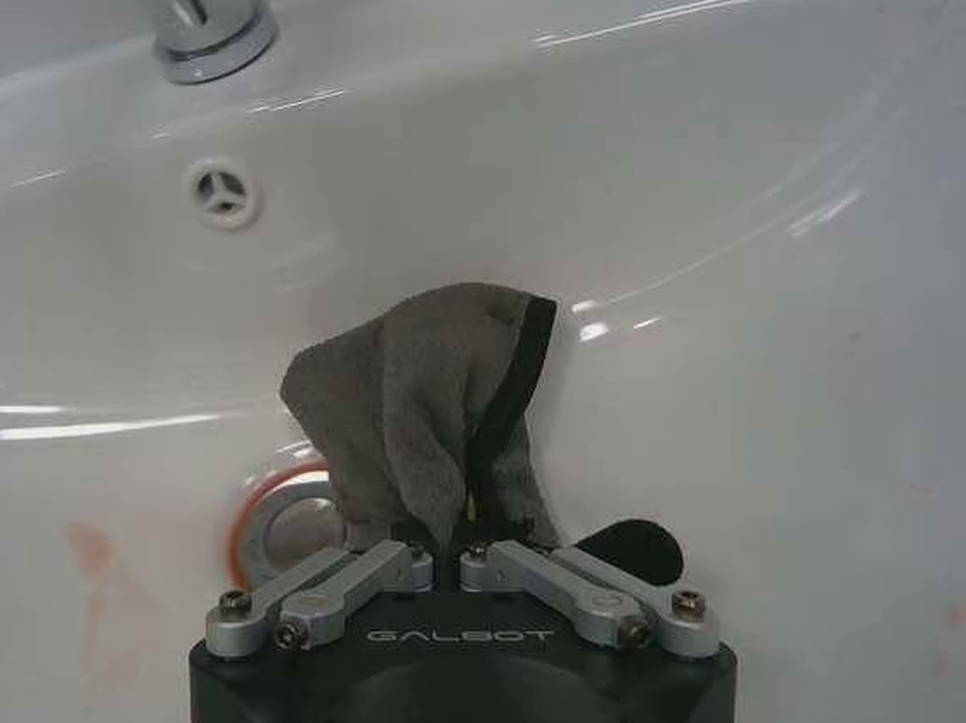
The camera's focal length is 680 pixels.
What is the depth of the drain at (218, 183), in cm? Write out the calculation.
Actual size ~ 2.6 cm
Opposite edges: (206, 159), (241, 227)
Size in the image = sqrt((241 - 206)**2 + (227 - 159)**2) = 76 px
Depth = focal length * actual size / size in the image = 680 * 2.6 / 76 = 23.3 cm
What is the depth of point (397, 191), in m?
0.239
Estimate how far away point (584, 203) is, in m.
0.237
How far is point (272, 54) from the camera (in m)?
0.251
